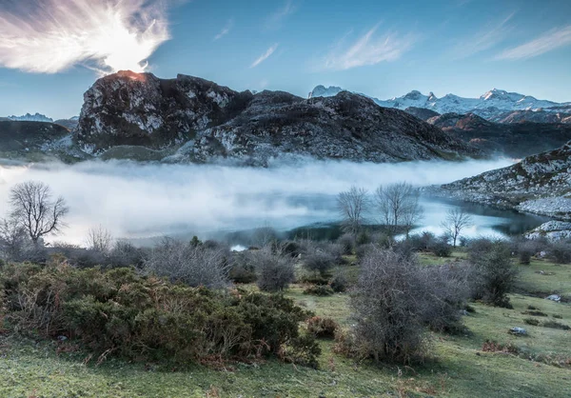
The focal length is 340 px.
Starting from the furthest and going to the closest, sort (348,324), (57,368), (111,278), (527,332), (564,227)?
(564,227) > (527,332) > (348,324) > (111,278) > (57,368)

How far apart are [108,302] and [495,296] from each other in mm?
30422

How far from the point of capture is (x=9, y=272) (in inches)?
479

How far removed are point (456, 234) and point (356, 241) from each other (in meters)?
25.9

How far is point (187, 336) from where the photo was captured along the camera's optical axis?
873 cm

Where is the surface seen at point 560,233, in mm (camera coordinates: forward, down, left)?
(65125, 6721, -53120)

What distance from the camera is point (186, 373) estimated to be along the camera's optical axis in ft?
26.8

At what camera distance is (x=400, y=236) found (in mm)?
70938

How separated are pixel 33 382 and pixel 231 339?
4.77 metres

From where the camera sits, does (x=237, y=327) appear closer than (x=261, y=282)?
Yes

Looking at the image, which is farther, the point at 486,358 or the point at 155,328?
the point at 486,358

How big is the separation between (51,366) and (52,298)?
10.3 ft

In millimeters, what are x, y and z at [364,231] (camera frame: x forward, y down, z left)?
(60469, 5898, -14275)

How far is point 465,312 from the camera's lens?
24250mm

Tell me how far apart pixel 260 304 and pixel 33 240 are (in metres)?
49.3

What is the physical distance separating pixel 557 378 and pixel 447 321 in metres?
7.31

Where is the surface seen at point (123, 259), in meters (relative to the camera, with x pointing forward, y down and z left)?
(37.03, 6.65, 17.85)

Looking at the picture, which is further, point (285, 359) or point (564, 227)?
point (564, 227)

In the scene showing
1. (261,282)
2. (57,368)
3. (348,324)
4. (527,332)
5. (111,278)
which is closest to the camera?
(57,368)

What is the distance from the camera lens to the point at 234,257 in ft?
155

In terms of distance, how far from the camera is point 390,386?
9914 millimetres

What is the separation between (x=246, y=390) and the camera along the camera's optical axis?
7.88m

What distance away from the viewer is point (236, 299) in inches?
504
